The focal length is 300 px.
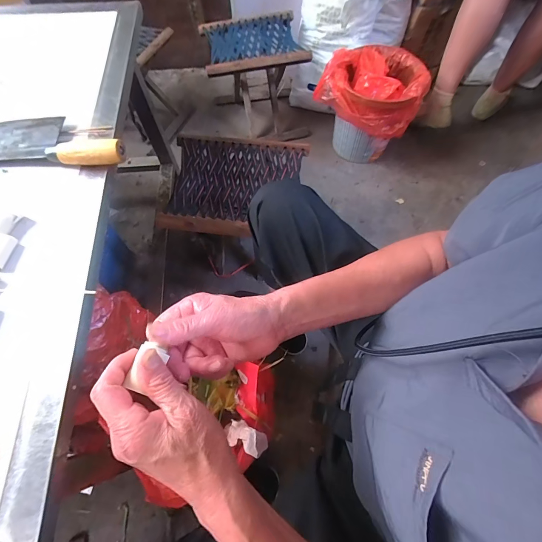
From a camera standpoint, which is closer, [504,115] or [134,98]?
[134,98]

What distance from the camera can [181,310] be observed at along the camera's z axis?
0.29 meters

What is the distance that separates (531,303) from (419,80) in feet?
3.05

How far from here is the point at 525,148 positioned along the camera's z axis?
3.765 ft

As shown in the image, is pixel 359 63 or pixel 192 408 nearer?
pixel 192 408

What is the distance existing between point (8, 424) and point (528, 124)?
170.1cm

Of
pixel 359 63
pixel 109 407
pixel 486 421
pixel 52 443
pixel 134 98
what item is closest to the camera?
pixel 486 421

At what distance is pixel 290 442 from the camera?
745 millimetres

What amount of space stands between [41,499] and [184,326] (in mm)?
198

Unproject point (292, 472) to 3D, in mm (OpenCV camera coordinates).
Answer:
(50, 462, 708)

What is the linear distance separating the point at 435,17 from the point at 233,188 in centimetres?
93.3

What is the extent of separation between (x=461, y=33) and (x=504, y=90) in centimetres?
39.3

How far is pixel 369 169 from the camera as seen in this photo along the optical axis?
1.07 metres

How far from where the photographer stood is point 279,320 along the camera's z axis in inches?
11.91

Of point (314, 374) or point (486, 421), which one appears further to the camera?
point (314, 374)

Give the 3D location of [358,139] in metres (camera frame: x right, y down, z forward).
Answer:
(0.294, -0.444, 1.018)

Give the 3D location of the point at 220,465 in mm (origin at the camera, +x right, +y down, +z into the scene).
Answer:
(-38, 147, 233)

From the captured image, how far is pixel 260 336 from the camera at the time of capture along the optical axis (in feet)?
0.97

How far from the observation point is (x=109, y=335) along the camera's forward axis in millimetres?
567

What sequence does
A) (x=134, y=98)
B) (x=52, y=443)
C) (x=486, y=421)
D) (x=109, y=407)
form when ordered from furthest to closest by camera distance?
(x=134, y=98)
(x=52, y=443)
(x=109, y=407)
(x=486, y=421)

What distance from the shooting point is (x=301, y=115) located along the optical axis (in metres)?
1.18

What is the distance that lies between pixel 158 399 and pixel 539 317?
26.7 cm

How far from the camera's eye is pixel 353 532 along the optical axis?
0.34 metres
